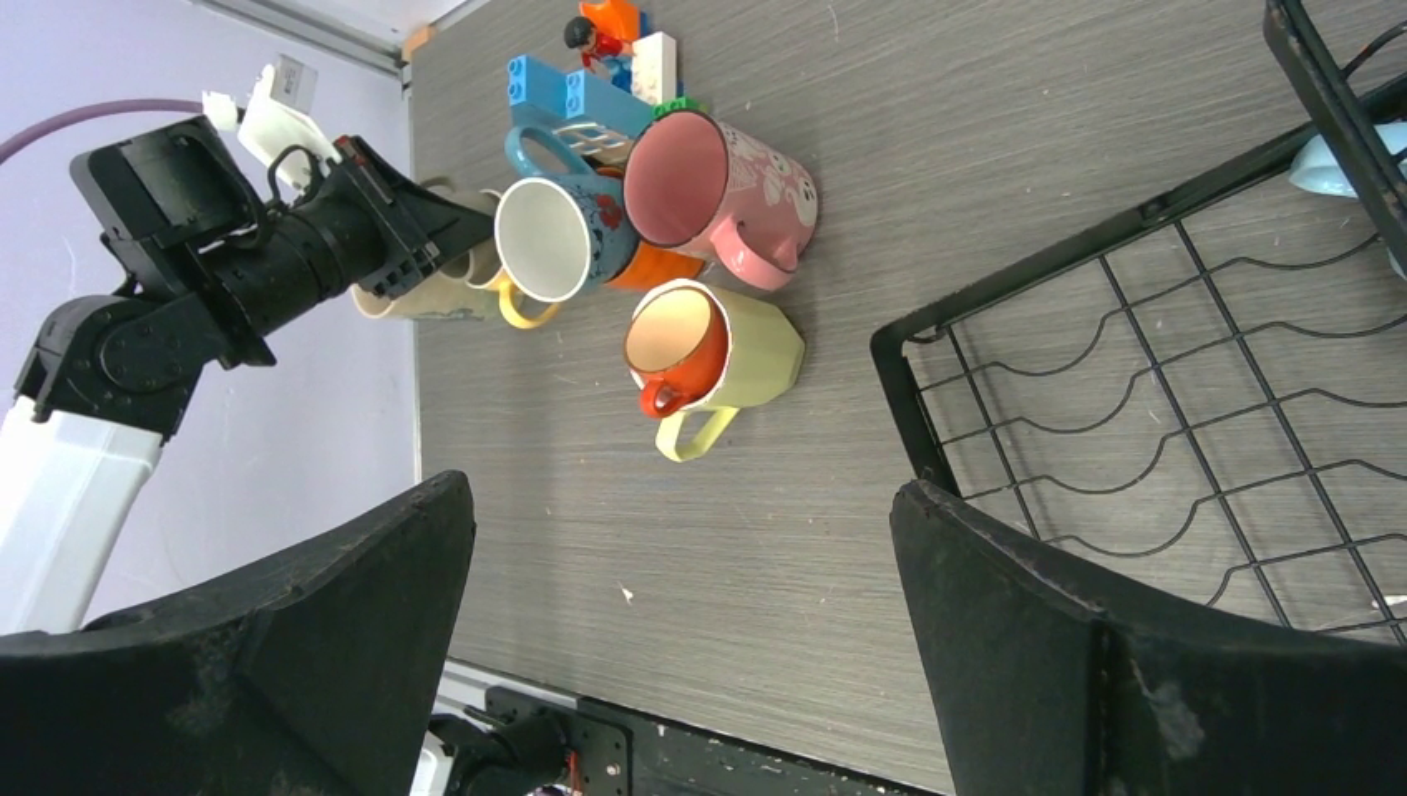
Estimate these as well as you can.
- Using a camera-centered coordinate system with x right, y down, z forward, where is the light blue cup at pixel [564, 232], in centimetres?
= [-8.8, -11.8, 48.5]
